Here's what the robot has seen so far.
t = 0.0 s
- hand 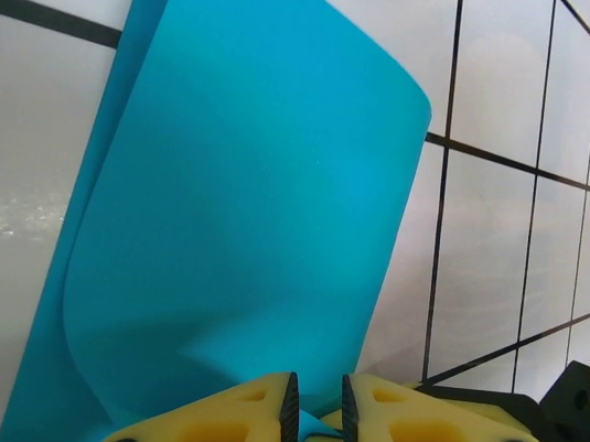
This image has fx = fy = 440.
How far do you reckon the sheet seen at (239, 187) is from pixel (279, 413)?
5.7 cm
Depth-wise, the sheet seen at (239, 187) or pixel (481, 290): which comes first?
the sheet seen at (239, 187)
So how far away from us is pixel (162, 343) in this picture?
9.8 cm
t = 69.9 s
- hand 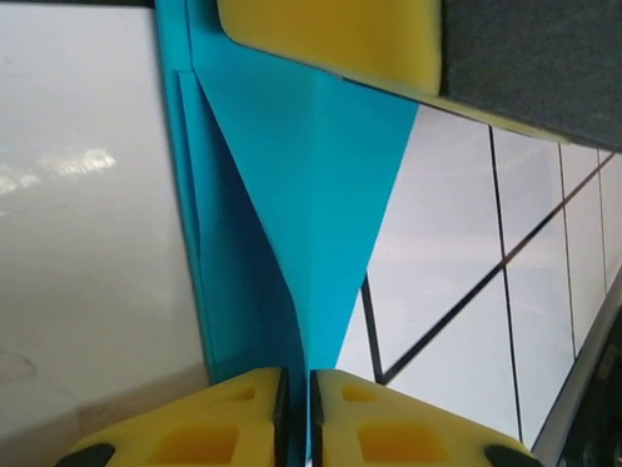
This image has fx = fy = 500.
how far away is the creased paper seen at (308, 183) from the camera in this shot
10.9 cm
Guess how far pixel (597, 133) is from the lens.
6.8 cm
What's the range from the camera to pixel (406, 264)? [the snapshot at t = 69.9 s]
14.9 cm
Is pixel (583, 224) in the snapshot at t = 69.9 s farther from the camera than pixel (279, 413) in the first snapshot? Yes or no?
yes
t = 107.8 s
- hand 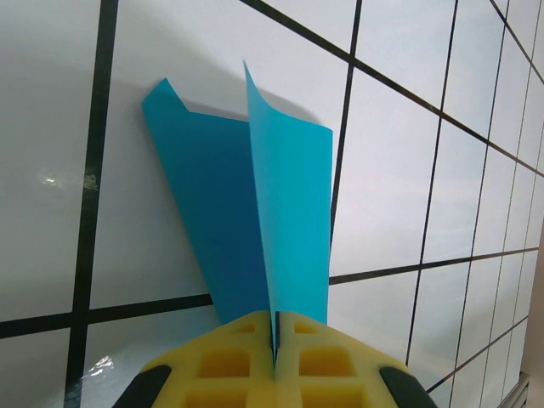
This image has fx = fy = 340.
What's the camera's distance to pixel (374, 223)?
17.6 cm
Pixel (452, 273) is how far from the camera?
26.2 cm
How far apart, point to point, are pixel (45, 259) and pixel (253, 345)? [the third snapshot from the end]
5.5 cm
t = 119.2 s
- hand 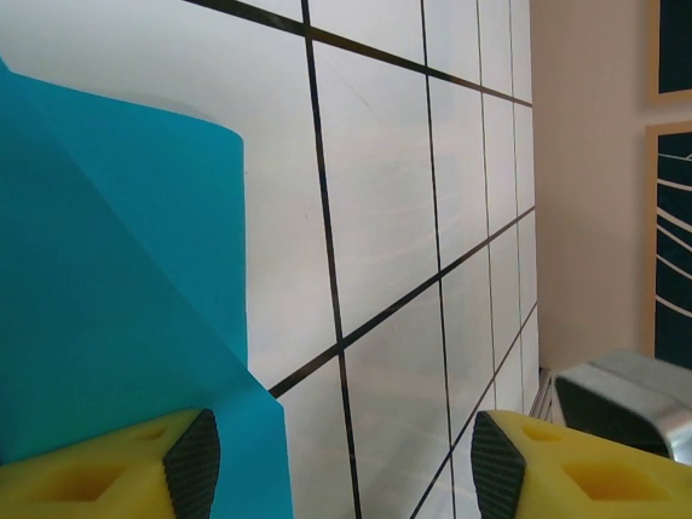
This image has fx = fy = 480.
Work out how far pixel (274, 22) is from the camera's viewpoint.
12.9 cm
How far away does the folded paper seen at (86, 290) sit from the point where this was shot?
7.8 cm
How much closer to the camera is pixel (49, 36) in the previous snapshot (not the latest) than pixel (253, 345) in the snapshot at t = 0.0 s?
4.1 cm
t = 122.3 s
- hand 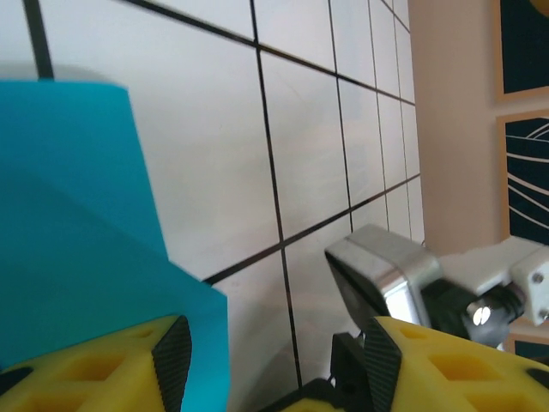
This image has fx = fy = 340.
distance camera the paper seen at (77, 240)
8.8 cm
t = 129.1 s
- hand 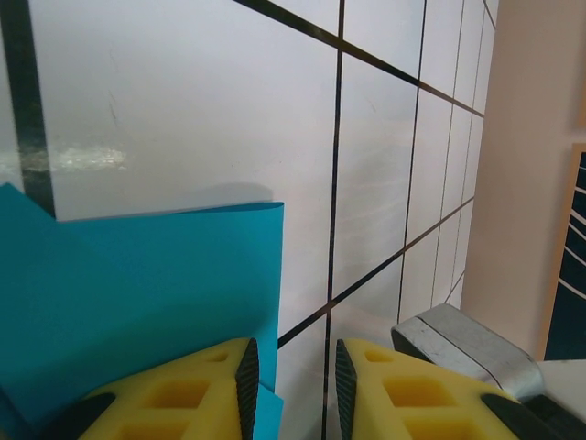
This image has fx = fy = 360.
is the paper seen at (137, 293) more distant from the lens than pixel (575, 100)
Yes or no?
no
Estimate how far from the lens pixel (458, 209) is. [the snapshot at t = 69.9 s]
17.7 cm
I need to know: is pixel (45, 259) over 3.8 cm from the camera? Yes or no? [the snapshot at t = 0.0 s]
yes
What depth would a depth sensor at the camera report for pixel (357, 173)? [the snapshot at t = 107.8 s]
16.1 cm
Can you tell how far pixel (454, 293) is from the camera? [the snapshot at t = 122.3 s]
10.0 cm
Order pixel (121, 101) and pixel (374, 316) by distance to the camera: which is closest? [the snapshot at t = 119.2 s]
pixel (121, 101)
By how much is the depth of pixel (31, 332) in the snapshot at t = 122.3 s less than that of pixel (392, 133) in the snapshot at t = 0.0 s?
6.9 cm
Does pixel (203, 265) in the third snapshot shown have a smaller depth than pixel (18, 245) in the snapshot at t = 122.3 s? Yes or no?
no
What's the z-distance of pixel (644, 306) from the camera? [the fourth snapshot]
52.7 cm
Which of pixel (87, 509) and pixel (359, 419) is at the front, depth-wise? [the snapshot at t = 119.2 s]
pixel (87, 509)
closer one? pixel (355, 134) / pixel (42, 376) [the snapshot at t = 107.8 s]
pixel (42, 376)
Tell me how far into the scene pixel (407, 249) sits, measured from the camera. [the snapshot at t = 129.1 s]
23.7 cm
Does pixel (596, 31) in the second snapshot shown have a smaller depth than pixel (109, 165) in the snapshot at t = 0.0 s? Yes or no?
yes
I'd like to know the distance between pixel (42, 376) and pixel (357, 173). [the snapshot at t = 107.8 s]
13.8 cm
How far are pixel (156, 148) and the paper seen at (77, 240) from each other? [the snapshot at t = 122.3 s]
4.1 cm
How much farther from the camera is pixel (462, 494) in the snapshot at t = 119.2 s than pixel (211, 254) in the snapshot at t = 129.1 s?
19.9 cm
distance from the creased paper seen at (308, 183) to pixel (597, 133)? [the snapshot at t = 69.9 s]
5.7 cm
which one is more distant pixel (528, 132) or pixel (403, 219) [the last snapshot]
pixel (528, 132)
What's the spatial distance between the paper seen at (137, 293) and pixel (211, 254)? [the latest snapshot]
1.9 cm
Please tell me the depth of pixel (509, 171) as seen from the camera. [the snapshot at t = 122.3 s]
49.9 cm
